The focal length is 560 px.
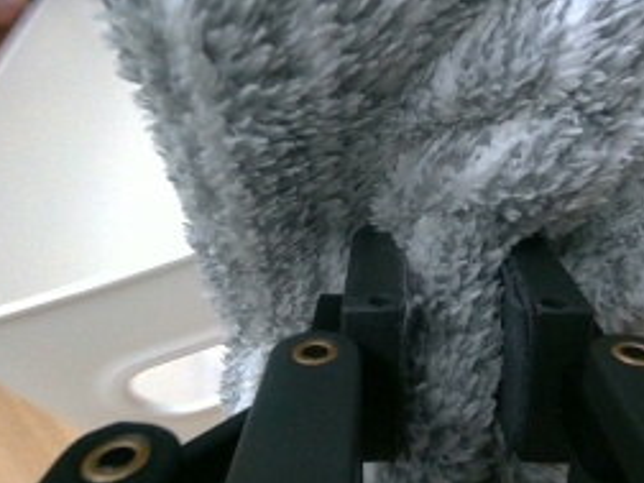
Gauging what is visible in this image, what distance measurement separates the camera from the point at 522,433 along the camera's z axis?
76 millimetres

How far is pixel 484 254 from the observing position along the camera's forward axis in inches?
3.20

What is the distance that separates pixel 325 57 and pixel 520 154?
1.13 inches

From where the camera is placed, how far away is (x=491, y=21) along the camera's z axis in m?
0.068

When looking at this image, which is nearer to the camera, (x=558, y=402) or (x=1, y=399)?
(x=558, y=402)

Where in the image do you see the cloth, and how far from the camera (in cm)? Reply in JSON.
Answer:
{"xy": [486, 129], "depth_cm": 7.5}

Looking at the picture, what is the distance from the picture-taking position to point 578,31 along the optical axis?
6.5cm

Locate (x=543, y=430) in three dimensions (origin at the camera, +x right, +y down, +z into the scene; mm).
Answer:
(31, 27, 75)

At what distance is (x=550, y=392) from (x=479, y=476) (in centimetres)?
2.0

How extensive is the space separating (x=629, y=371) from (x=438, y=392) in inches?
1.13

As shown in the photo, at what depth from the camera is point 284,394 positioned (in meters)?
0.064

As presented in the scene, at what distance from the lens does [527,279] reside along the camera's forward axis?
0.247 ft

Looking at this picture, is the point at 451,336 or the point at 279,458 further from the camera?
the point at 451,336

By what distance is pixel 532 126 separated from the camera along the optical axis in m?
0.072

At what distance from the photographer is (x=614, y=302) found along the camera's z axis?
90mm

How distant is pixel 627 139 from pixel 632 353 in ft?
0.095

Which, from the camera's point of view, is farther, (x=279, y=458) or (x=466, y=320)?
(x=466, y=320)

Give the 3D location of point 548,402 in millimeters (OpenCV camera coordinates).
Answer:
(31, 22, 74)
